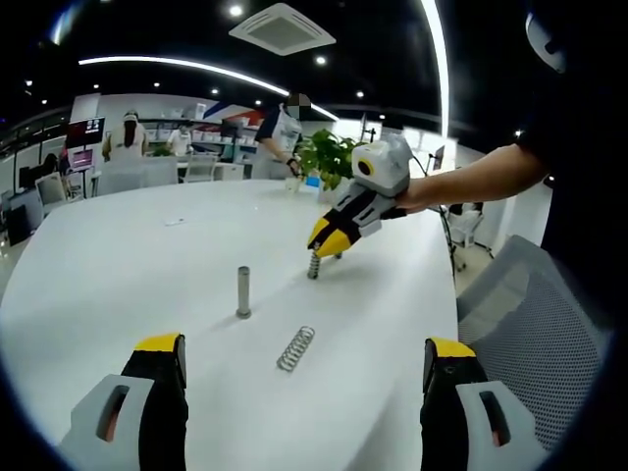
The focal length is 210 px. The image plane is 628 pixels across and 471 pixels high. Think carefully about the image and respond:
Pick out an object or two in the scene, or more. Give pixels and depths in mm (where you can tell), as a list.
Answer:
- leafy green plant [324, 158]: 820 mm
- grey mesh chair [530, 314]
- square ceiling vent [283, 27]

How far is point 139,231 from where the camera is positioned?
0.339 m

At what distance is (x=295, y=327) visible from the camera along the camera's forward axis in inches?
8.15

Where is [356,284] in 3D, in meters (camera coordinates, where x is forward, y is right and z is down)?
(0.308, 0.070, 0.063)

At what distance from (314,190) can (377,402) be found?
3.871ft

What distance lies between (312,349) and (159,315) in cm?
16.6

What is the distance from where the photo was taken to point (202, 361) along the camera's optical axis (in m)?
0.140

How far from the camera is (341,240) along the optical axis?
0.268 meters

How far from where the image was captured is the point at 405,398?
130 mm

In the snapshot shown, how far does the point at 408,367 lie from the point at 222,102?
19.375ft

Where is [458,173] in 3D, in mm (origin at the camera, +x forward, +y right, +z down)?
(256, 237, -112)

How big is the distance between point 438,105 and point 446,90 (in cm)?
133.6

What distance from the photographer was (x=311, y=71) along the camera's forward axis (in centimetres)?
312.1

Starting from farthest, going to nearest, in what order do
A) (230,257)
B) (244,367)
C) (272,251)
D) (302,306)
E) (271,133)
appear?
(271,133) → (272,251) → (230,257) → (302,306) → (244,367)

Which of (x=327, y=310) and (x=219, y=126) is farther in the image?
(x=219, y=126)

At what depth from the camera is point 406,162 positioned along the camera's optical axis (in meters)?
0.227

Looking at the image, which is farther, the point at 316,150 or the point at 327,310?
the point at 316,150

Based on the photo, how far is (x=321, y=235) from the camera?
0.951 ft
